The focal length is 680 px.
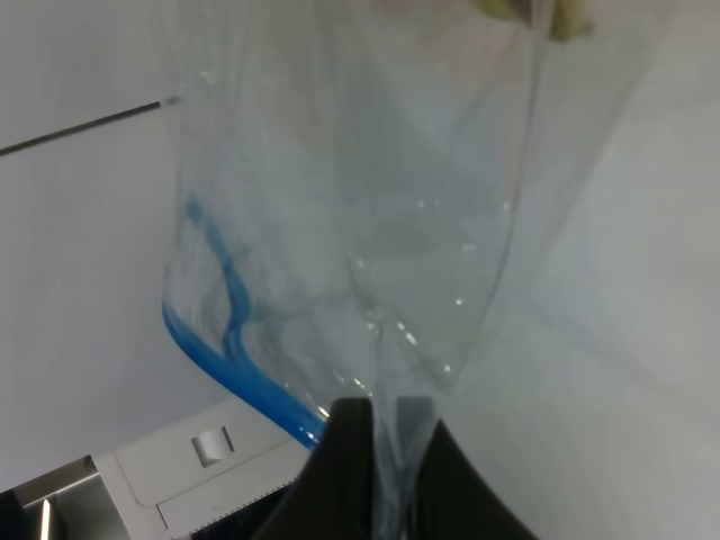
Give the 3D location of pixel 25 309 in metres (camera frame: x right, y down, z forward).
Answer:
(-0.327, 0.035, 0.674)

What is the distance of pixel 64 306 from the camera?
0.68 meters

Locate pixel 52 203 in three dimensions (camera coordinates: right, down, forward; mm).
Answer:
(-290, -68, 650)

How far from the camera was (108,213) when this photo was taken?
66.5cm

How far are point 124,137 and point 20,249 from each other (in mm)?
146

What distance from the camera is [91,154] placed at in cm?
64.7

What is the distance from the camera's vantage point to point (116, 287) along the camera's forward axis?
2.270ft

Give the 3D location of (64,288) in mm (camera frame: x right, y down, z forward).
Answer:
(-290, 14, 678)

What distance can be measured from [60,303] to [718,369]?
0.62m

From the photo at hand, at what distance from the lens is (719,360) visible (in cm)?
21.8

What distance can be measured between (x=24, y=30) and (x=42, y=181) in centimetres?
13.4

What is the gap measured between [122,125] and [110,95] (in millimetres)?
32

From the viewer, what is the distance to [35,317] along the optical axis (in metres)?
0.68

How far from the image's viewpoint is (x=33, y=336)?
2.251ft

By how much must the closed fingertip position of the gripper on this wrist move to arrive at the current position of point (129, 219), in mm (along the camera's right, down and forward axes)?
(-229, -84, 553)

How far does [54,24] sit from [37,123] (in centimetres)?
9.1

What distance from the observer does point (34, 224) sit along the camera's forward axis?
2.140 feet

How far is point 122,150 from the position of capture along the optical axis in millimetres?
651

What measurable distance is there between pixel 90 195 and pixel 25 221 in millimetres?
64
